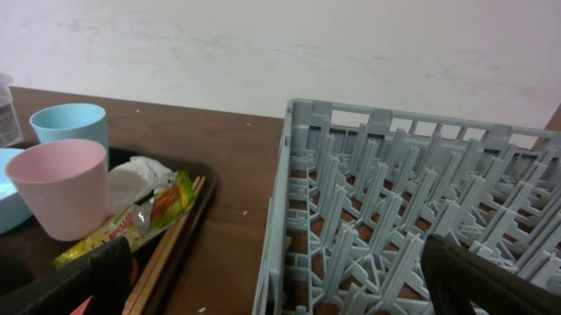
[request] To close up the space between the gripper and the bowl at pixel (14,210), which way should the gripper move sideways?
[reply] left
[request] Is the direct distance between the pink cup and the gripper's fingertips over 9.3 inches?
[reply] yes
